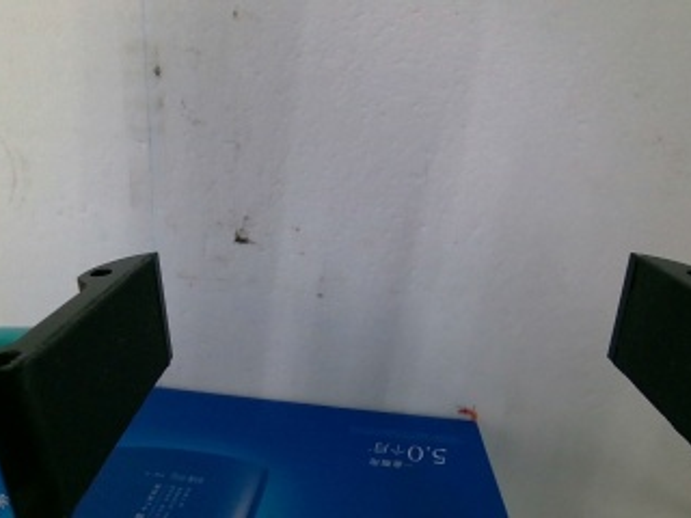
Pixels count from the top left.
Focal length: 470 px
the surface at (683,251) z-depth (mm) ... 197
depth at the surface at (536,156) (mm) ... 189
the surface at (227,171) z distance from camera (mm) ... 196
